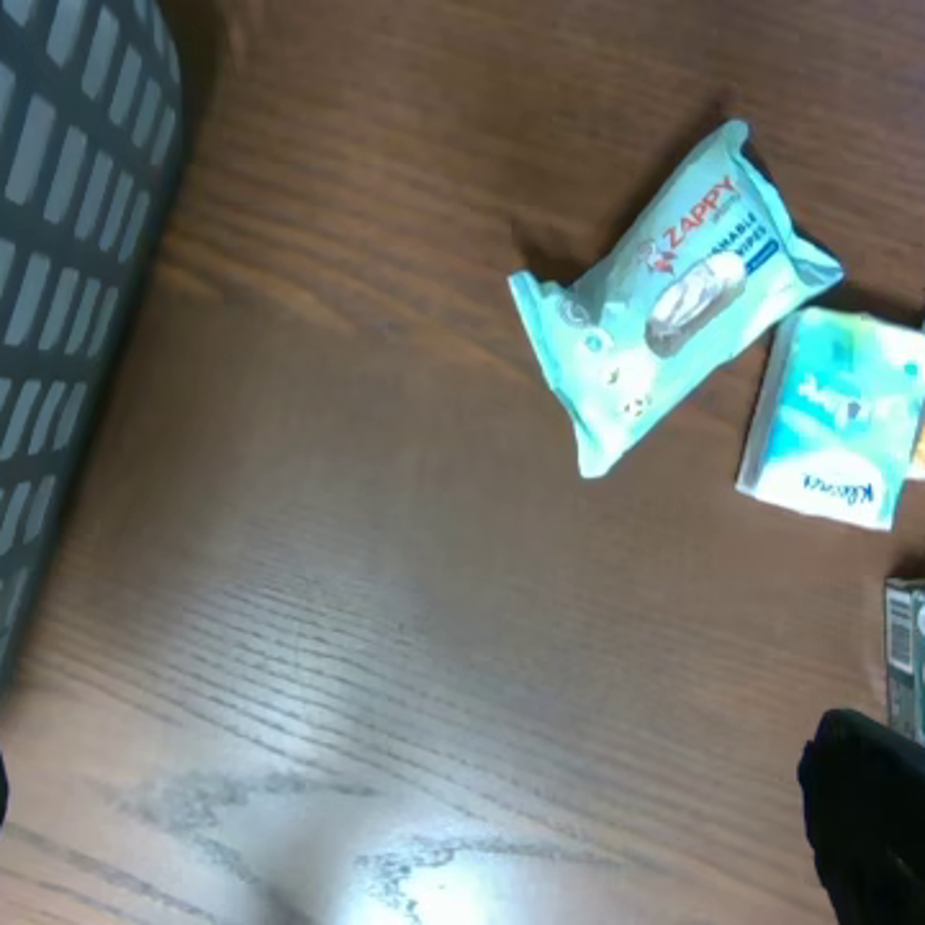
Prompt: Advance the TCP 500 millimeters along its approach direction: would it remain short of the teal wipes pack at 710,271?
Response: no

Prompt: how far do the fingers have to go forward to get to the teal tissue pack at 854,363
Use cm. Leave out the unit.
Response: 21.7

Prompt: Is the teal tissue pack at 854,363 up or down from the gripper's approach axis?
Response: down

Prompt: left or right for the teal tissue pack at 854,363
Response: right

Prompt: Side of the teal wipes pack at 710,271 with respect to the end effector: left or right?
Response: right

